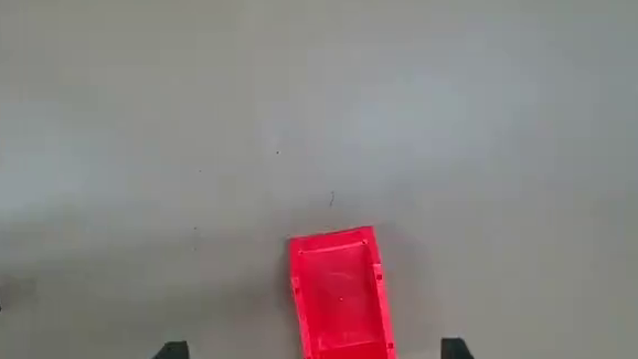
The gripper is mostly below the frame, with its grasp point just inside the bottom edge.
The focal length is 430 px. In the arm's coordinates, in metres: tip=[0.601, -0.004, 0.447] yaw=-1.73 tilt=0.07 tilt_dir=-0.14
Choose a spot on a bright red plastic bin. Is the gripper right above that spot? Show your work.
Bright red plastic bin: pixel (341, 305)
Where the gripper would land: (338, 219)
Error right in the picture ~ 0.004 m
Error up in the picture ~ -0.118 m
Picture right, in the arm's axes = (cos(yaw), sin(yaw)) = (cos(-1.73), sin(-1.73)) = (-0.159, -0.987)
Picture up, in the arm's axes = (-sin(yaw), cos(yaw)) = (0.987, -0.159)
Move = error right * picture right + error up * picture up = 0.004 * (-0.159, -0.987) + (-0.118) * (0.987, -0.159) = (-0.117, 0.015) m
Goal = tip + move = (0.601, -0.004) + (-0.117, 0.015) = (0.484, 0.011) m
Length of the move = sqrt((-0.117)**2 + 0.015**2) = 0.118 m
Lined up (within 0.02 m)? 0.118 >= 0.02, so no
